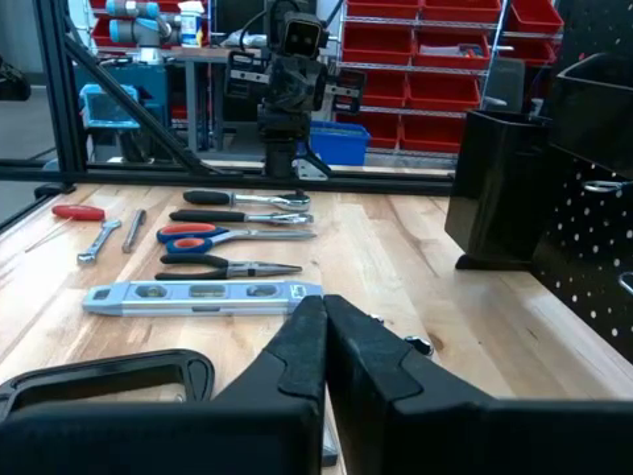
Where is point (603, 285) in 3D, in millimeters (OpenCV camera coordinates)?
(243, 41, 382)

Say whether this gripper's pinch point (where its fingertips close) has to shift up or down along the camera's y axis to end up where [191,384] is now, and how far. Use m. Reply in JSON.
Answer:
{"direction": "down", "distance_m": 0.084}

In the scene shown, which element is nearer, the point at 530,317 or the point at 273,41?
the point at 530,317

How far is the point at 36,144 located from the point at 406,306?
3.913 metres

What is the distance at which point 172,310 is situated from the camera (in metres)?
0.383

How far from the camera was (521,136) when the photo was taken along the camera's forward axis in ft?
1.228

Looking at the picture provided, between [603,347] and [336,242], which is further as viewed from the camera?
[336,242]

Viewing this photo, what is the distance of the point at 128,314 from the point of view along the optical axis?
0.376 meters

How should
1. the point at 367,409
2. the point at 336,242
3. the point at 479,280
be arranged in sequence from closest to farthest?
the point at 367,409 < the point at 479,280 < the point at 336,242

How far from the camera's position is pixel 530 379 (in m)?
0.355

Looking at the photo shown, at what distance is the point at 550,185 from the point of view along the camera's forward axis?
1.300 feet

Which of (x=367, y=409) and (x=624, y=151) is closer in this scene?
(x=367, y=409)

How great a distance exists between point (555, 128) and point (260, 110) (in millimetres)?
494

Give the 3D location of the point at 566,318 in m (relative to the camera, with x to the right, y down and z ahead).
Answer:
(0.247, 0.081, 0.443)

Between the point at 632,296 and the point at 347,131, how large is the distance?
2558mm

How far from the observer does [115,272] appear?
445 mm

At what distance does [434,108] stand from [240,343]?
11.375 ft

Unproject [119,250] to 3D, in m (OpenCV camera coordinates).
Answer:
(-0.237, 0.015, 0.493)

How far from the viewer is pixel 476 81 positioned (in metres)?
3.445

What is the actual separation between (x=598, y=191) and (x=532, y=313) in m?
0.133

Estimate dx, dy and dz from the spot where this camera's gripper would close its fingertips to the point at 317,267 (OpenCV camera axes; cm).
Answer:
(-0.2, 1.5, 38.7)

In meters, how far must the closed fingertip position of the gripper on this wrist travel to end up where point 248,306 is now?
0.297

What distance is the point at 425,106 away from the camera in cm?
348.8

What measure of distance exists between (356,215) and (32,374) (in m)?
0.472

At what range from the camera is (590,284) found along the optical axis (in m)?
0.395

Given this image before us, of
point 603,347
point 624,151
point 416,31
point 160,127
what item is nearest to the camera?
point 624,151

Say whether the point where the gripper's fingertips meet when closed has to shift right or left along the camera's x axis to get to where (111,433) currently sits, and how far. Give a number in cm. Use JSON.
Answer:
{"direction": "left", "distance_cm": 1.8}
